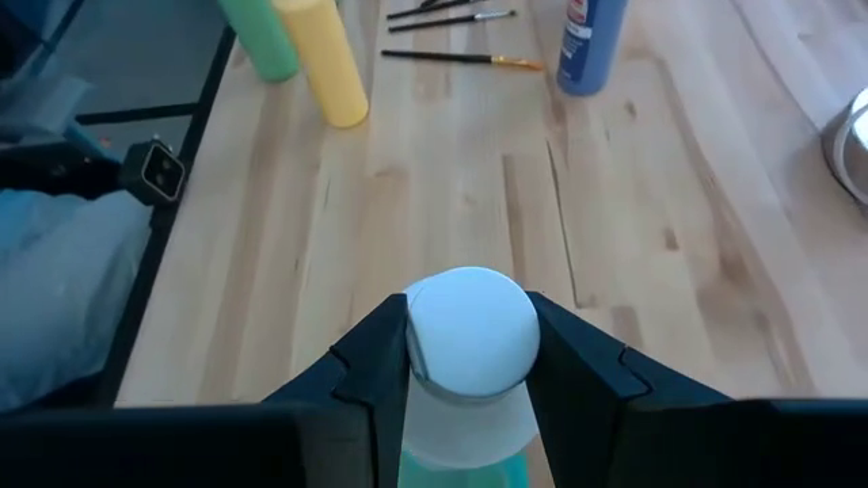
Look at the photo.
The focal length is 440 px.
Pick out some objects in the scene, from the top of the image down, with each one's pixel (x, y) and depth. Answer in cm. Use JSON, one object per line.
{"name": "yellow bottle", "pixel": [315, 27], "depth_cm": 35.7}
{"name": "blue bottle", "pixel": [593, 29], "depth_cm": 37.2}
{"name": "green bottle", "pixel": [259, 30], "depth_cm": 44.9}
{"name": "clear plastic bag", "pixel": [69, 265], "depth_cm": 57.5}

